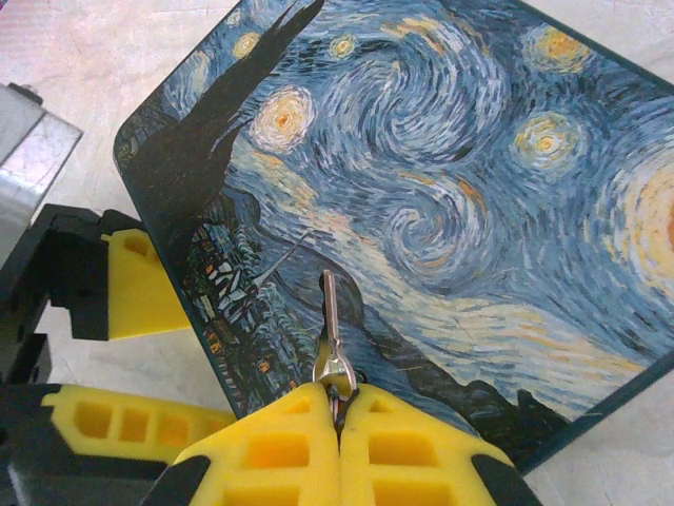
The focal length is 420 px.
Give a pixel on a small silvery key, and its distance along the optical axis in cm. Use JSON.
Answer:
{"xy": [330, 317], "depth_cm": 10.0}

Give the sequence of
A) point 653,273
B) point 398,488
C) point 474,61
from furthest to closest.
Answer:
point 474,61, point 653,273, point 398,488

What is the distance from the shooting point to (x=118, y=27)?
13.20 inches

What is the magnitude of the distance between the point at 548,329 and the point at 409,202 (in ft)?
0.142

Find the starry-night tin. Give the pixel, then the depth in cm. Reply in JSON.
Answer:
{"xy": [443, 179], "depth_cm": 10.4}

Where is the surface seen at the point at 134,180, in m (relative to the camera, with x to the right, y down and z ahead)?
(-0.074, -0.027, 0.153)

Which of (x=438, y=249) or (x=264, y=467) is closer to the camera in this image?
(x=264, y=467)

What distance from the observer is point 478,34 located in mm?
111

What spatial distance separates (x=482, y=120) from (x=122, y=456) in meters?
0.131

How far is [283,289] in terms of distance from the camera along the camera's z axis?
0.375 feet

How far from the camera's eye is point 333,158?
11.9 centimetres

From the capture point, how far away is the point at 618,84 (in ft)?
0.304

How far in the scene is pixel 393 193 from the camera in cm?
10.8

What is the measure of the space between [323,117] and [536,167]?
2.43 inches

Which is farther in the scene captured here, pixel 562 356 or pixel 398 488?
pixel 562 356

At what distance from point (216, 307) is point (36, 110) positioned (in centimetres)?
6.8

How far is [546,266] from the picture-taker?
3.50 inches

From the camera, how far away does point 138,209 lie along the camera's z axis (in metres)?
0.148

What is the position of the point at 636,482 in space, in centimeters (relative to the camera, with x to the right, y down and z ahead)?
(9.6, 7.2, 13.0)
